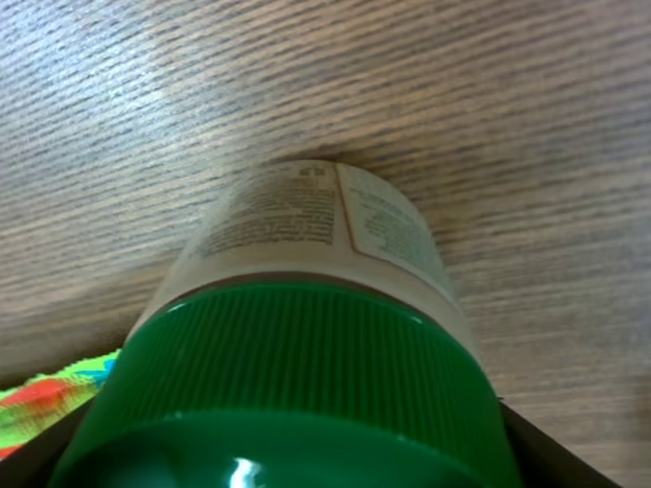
what is distance between pixel column 142, row 51 and the green ribbed cap at column 300, row 369
Answer:
About 10.0 cm
Determine whether the green ribbed cap at column 300, row 369 or pixel column 396, row 78 is closer to the camera.
Answer:
The green ribbed cap at column 300, row 369
Looking at this photo, what's the depth of pixel column 130, row 171?
Answer:
About 13.3 cm
